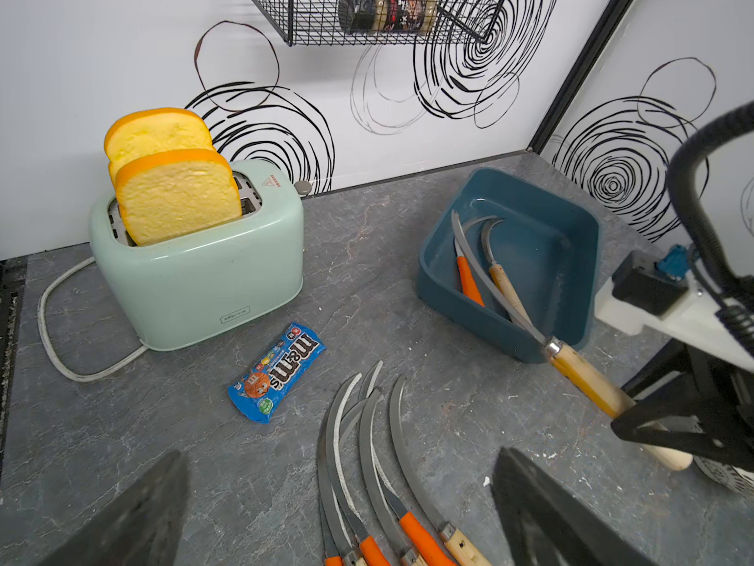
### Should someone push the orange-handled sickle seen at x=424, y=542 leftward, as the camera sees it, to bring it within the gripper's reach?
yes

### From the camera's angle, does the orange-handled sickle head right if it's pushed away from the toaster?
yes

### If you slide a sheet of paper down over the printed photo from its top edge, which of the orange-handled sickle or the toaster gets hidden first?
the toaster

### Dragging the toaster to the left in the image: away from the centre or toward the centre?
away from the centre

